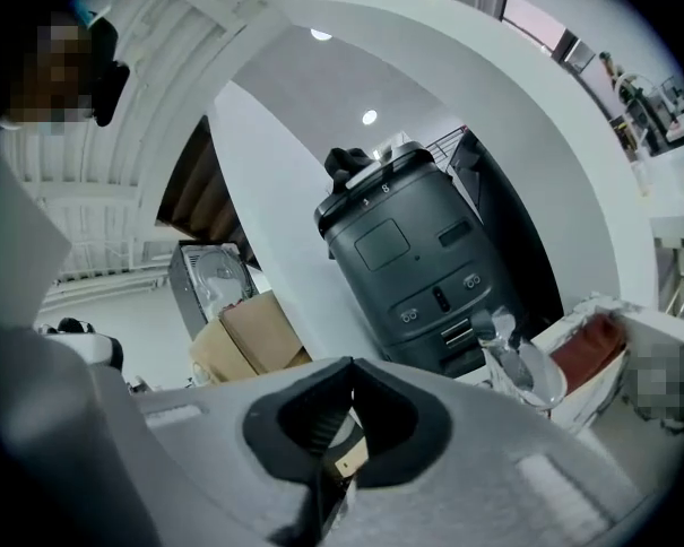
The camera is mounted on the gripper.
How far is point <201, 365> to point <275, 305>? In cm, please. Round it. 44
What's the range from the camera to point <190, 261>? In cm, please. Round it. 110
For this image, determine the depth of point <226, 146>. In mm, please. 695
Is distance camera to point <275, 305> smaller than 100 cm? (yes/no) yes
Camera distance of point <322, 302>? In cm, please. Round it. 73
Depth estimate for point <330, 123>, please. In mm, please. 4279
